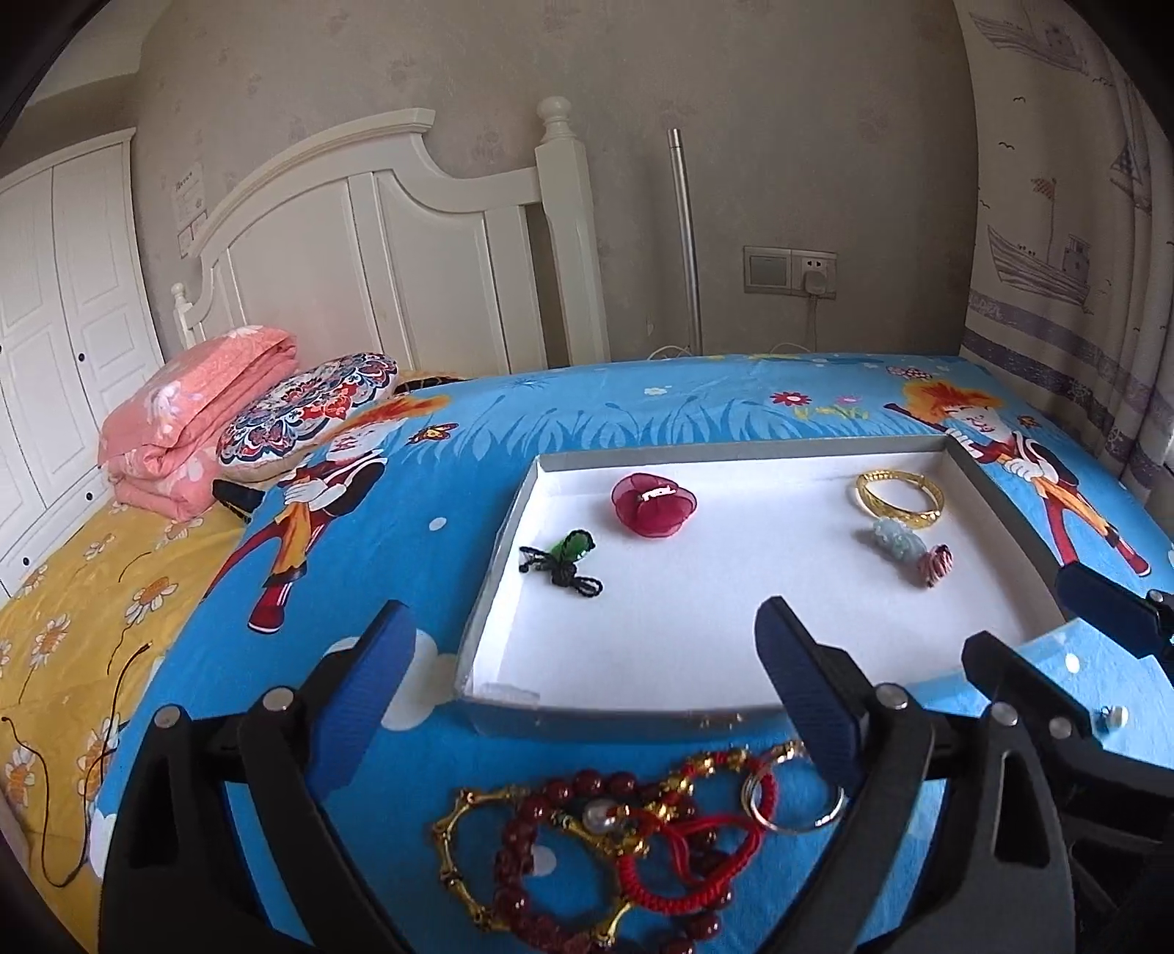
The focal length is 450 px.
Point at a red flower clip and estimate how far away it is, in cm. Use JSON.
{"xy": [654, 505], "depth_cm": 24.4}
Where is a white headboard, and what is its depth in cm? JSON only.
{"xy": [348, 243], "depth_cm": 81.6}
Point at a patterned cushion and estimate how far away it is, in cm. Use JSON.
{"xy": [299, 412], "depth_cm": 59.7}
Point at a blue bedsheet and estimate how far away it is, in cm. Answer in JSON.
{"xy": [434, 485], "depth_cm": 33.1}
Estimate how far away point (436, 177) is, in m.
0.702
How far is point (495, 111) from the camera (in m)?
0.643
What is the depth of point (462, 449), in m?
0.375
